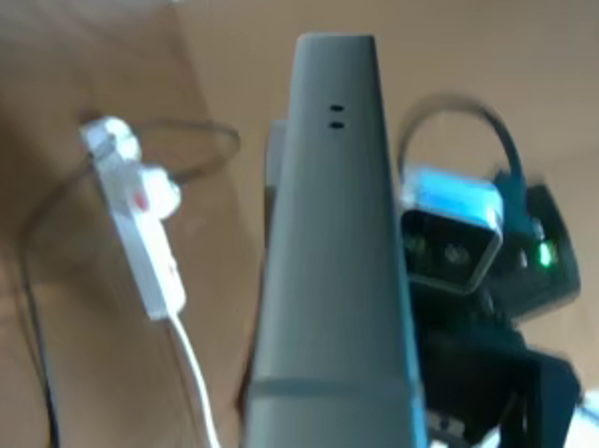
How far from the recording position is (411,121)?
3.294 feet

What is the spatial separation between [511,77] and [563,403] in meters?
0.788

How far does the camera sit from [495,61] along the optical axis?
3.154 feet

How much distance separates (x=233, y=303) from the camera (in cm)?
94.2

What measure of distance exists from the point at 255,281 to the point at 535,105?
518 millimetres

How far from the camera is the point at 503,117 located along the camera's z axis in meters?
0.975

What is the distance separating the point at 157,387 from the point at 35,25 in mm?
367

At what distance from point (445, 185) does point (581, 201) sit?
0.808m

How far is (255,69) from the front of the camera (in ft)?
3.435

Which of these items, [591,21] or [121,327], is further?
[591,21]

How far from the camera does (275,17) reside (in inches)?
40.41

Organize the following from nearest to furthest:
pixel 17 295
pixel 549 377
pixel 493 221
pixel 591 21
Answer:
1. pixel 493 221
2. pixel 549 377
3. pixel 17 295
4. pixel 591 21

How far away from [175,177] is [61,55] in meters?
0.241

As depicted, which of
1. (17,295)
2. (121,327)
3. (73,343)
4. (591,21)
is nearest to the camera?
(17,295)

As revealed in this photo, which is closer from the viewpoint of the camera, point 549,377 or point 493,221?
point 493,221

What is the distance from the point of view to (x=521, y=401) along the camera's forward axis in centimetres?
27.5

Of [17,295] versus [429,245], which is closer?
[429,245]

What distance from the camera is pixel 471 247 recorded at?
253 millimetres

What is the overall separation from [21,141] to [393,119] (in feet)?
1.973

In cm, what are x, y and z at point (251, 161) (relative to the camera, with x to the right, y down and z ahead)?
(-7.6, -10.3, 107.5)

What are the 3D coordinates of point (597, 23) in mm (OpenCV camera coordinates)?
(437, -294, 923)

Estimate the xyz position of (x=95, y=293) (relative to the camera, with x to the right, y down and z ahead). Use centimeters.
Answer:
(-18.1, 6.2, 59.4)

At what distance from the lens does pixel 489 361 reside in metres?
0.278
